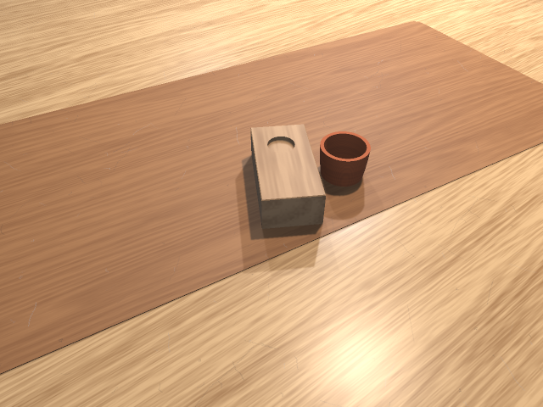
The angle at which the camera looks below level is 43°.
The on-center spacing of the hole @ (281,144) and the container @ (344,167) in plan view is 4.4 cm.
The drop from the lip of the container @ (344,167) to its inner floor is 1.9 cm.
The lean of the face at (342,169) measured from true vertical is 4°.
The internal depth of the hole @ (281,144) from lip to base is 0.3 cm.
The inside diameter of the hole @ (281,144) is 1.9 cm.
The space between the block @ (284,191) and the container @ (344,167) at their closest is 0.6 cm.
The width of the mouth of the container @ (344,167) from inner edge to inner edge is 2.9 cm.
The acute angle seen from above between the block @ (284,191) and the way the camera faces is 7°.
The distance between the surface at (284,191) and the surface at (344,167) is 5.2 cm.
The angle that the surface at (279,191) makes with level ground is 0°.
